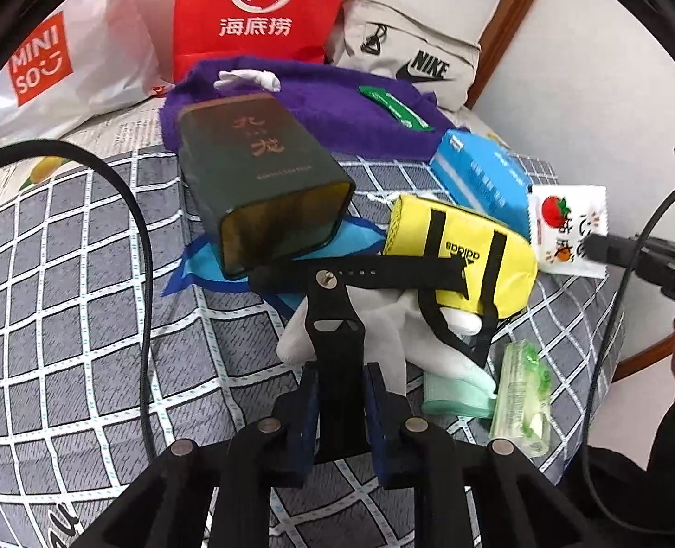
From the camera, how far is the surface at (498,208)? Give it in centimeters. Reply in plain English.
Roughly 22.9cm from the viewpoint.
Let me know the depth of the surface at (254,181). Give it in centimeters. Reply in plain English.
Roughly 13.0cm from the viewpoint.
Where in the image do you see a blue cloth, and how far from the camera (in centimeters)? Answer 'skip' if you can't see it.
(196,264), 15.7cm
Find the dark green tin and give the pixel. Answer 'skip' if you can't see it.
(261,185)
